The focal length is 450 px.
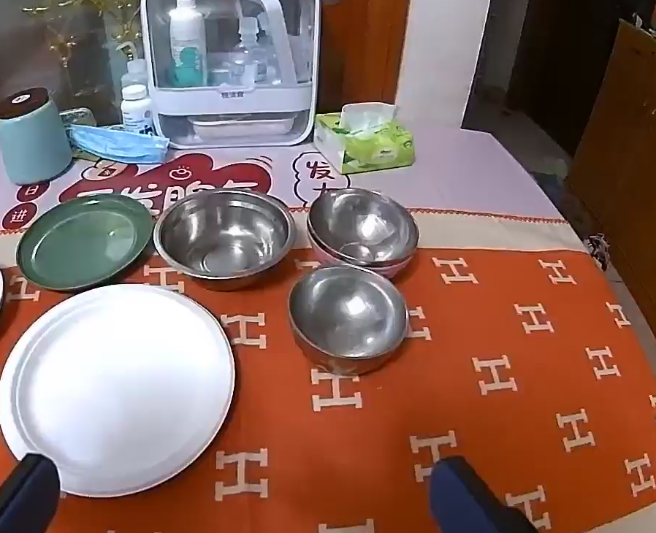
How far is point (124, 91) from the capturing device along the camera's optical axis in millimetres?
616

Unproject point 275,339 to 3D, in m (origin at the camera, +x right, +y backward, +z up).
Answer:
(-0.051, -0.431, -0.071)

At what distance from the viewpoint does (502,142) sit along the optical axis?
8.546 feet

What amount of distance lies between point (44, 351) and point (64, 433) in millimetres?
95

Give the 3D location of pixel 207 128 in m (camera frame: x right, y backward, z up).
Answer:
(-0.177, -0.651, 0.217)

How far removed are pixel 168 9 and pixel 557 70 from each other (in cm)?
288.5

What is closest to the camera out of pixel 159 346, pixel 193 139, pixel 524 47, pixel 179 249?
pixel 159 346

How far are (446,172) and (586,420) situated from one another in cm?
44.1

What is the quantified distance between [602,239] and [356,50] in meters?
1.689

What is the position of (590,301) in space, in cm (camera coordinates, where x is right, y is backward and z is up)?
(36.7, -54.3, -3.3)

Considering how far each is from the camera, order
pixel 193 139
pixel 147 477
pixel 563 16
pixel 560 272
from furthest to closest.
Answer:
pixel 563 16 → pixel 193 139 → pixel 560 272 → pixel 147 477

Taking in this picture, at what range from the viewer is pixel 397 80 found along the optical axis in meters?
0.783

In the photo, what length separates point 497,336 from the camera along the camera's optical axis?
1.553 ft

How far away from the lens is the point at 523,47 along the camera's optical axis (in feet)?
9.322

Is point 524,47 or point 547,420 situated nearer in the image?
point 547,420

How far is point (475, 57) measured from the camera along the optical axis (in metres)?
0.769

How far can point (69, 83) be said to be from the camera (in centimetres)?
70.1

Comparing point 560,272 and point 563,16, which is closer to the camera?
point 560,272

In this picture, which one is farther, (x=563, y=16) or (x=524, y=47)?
(x=524, y=47)

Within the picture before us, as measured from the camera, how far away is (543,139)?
2763 millimetres

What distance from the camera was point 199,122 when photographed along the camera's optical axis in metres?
0.639

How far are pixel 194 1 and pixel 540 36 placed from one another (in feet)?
9.823

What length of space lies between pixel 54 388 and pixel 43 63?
25.52 inches
